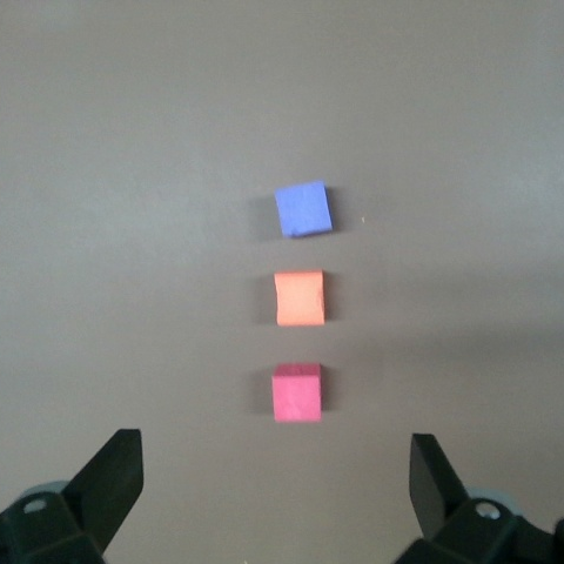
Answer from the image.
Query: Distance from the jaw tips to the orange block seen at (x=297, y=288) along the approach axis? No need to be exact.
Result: 41 cm.
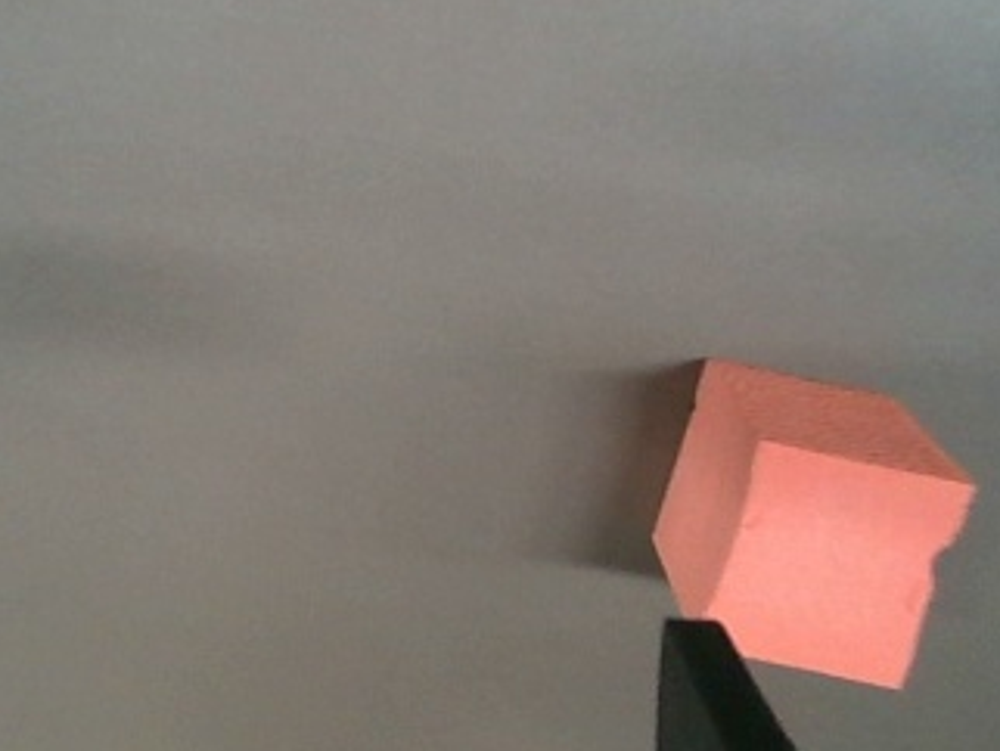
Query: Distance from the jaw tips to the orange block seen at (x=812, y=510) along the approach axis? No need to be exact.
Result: 14 cm.
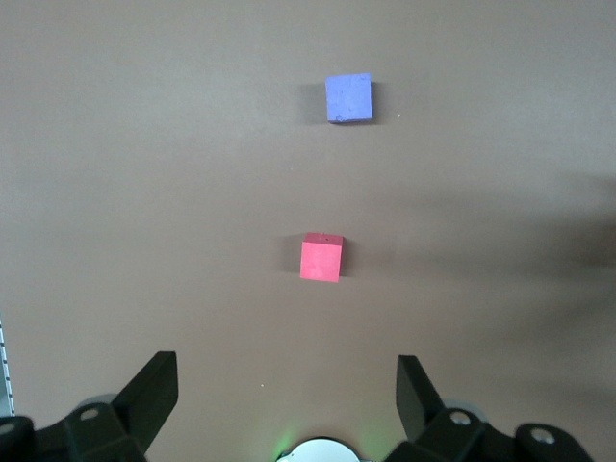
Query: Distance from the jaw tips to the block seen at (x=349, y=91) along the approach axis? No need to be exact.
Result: 36 cm.
